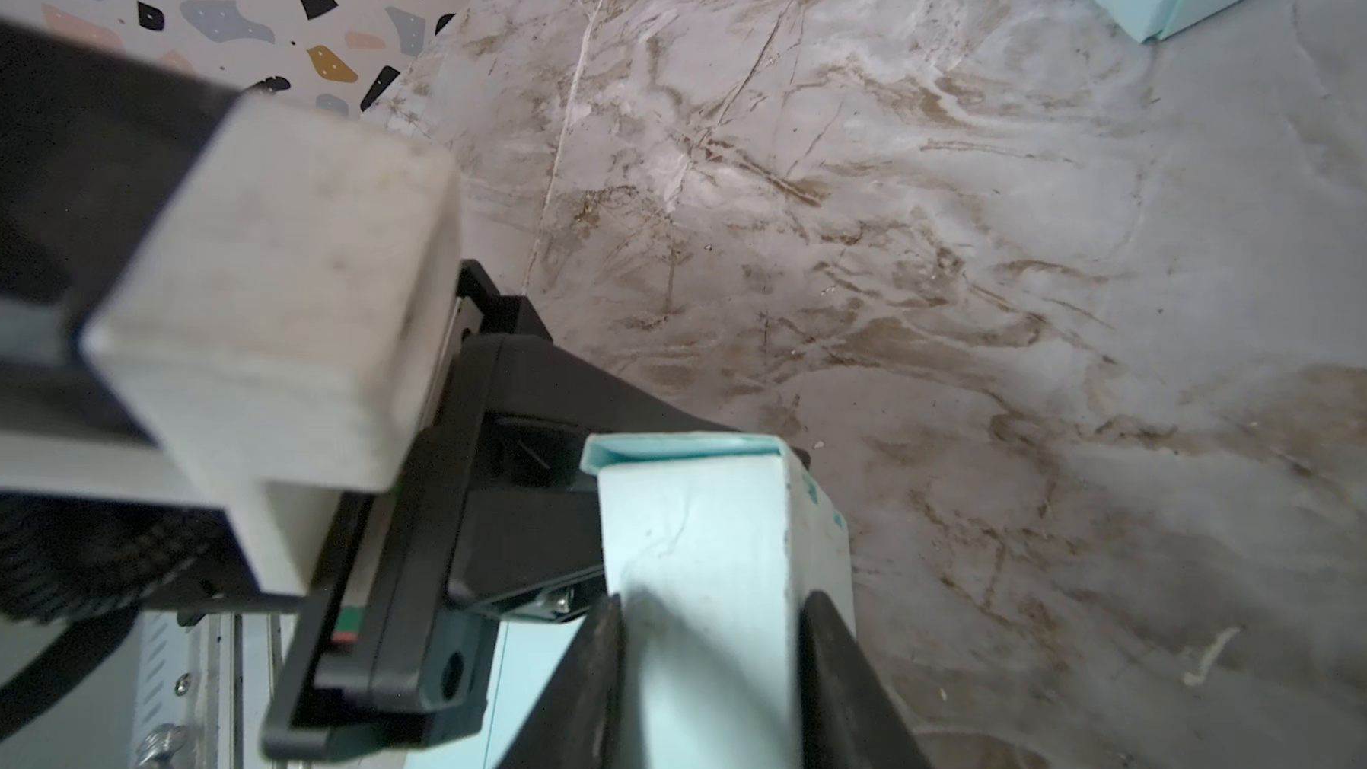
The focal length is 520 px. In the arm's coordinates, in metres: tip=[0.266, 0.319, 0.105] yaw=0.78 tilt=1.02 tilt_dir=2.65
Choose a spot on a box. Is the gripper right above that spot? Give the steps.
Box: at (687, 510)
Going straight down, the gripper lands at: (704, 621)
Error right in the image ≈ 0.002 m
Error up in the image ≈ 0.016 m
Image right, in the arm's axes = (cos(yaw), sin(yaw)) = (cos(0.78), sin(0.78)) = (0.711, 0.703)
Image up, in the arm's axes = (-sin(yaw), cos(yaw)) = (-0.703, 0.711)
Move = error right · image right + error up · image up = 0.002 · (0.711, 0.703) + 0.016 · (-0.703, 0.711) = (-0.010, 0.013) m
New position = tip + move = (0.266, 0.319) + (-0.010, 0.013) = (0.256, 0.332) m
Distance to move = √((-0.010)² + 0.013²) = 0.016 m
Lined up (within 0.02 m)? 0.016 < 0.02, so yes
